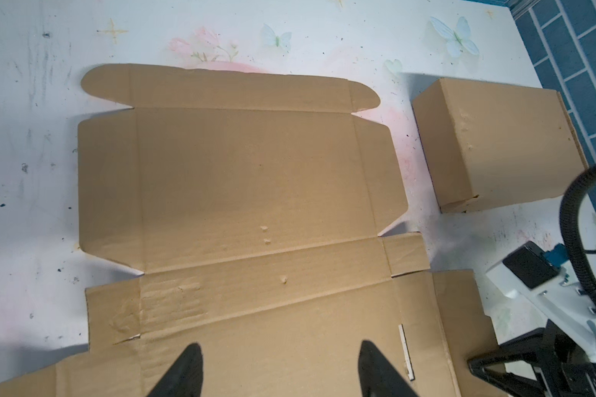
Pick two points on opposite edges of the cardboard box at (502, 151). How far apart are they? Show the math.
Real size ~ 17.3 cm
Edge pixels: (489, 82), (512, 204)
Size in the image = sqrt((512 - 489)**2 + (204 - 82)**2) = 124 px
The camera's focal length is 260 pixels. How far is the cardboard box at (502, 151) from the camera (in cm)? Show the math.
Distance = focal length * real size / size in the image = 260 * 17.3 / 124 = 36.3 cm
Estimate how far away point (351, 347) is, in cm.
28.6
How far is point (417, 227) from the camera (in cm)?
35.3
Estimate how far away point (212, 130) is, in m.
0.29
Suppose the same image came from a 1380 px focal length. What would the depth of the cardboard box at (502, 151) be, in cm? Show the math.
Distance = focal length * real size / size in the image = 1380 * 17.3 / 124 = 192.5 cm
